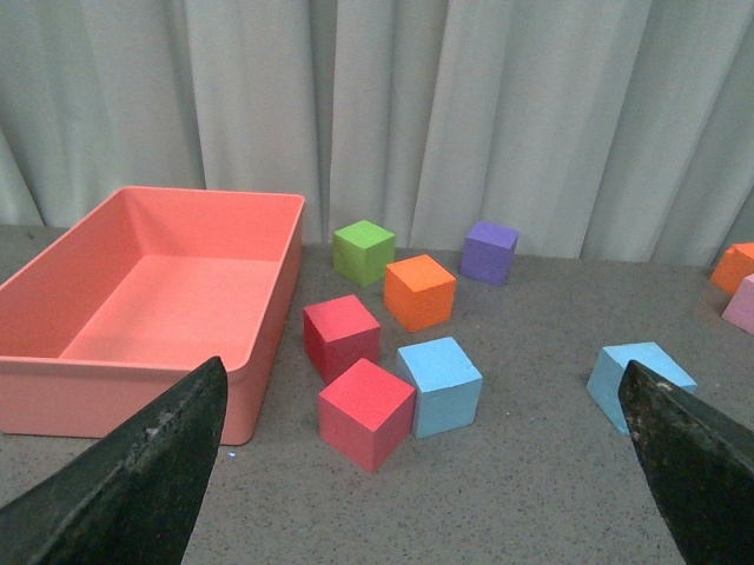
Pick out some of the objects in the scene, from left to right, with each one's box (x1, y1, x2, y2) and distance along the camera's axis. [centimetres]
- pink plastic bin: [0, 187, 304, 445]; 60.7 cm
- gray curtain: [0, 0, 754, 265]; 62.9 cm
- pink cube: [304, 294, 381, 384]; 46.0 cm
- pink cube: [319, 359, 415, 473]; 37.9 cm
- green cube: [333, 220, 396, 287]; 60.5 cm
- orange cube: [384, 254, 456, 332]; 52.7 cm
- light blue cube: [396, 337, 483, 438]; 40.6 cm
- purple cube: [461, 221, 520, 286]; 63.2 cm
- light blue cube: [587, 343, 697, 434]; 46.3 cm
- orange cube: [710, 242, 754, 295]; 65.2 cm
- pink cube: [722, 274, 754, 334]; 60.0 cm

